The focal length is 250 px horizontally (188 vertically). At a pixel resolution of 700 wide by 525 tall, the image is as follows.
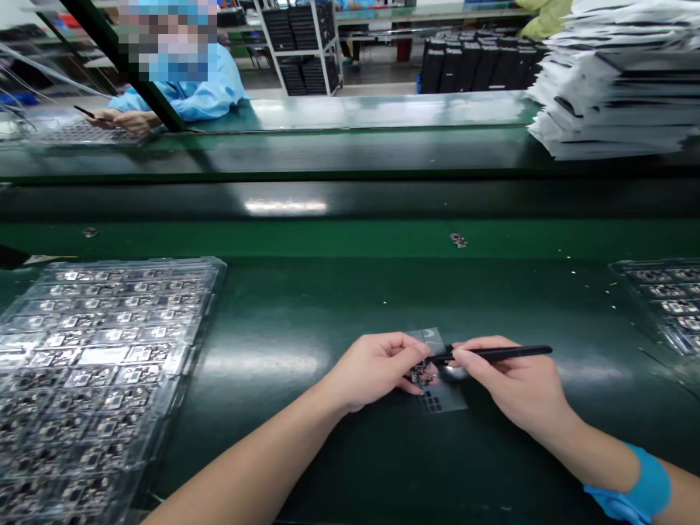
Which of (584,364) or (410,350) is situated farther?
(584,364)

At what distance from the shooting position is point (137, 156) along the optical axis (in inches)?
38.06

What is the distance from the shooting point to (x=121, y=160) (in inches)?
39.05

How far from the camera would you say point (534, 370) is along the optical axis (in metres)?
0.208

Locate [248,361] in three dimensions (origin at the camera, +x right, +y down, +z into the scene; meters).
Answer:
(-0.131, 0.172, 0.330)

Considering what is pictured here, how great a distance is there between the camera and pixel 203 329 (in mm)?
374

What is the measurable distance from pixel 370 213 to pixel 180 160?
893 millimetres

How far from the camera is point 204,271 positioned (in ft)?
1.376

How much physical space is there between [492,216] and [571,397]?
406 millimetres

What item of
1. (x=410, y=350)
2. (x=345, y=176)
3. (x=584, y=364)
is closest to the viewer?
(x=410, y=350)

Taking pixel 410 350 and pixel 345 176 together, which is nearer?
pixel 410 350

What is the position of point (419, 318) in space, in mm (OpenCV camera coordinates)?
(101, 107, 345)

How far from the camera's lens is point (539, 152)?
2.135ft

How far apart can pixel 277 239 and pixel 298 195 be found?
0.599 ft

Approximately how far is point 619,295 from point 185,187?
0.935 m

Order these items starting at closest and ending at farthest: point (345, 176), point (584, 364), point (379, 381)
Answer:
point (379, 381)
point (584, 364)
point (345, 176)

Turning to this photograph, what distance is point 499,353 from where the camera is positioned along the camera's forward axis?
8.76 inches

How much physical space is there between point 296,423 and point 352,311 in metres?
0.179

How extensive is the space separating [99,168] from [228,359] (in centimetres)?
121.3

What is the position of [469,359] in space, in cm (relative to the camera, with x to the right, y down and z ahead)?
(11.7, 12.5, 23.0)

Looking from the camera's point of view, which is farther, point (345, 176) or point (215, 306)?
point (345, 176)

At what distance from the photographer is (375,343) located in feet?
0.866

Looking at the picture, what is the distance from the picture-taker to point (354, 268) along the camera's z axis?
0.411 metres
